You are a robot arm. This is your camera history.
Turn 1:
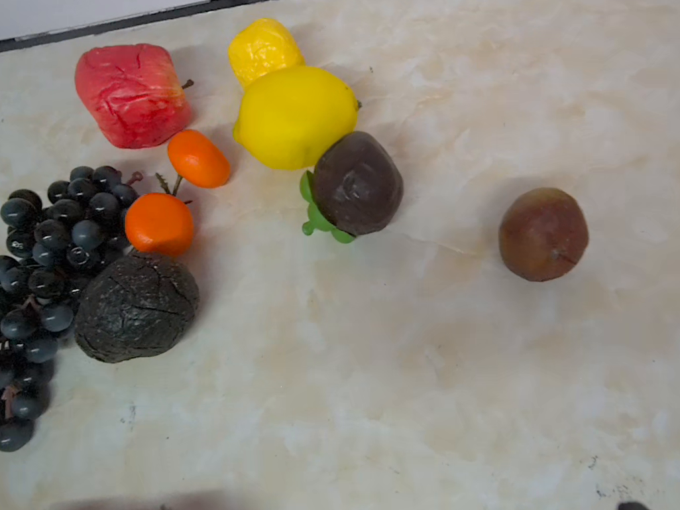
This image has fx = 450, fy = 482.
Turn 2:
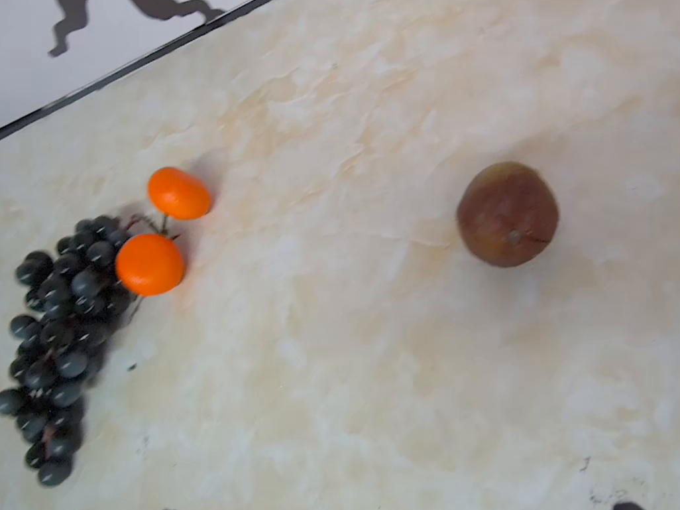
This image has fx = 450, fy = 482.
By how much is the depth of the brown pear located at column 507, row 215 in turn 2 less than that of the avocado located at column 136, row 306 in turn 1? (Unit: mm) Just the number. 38
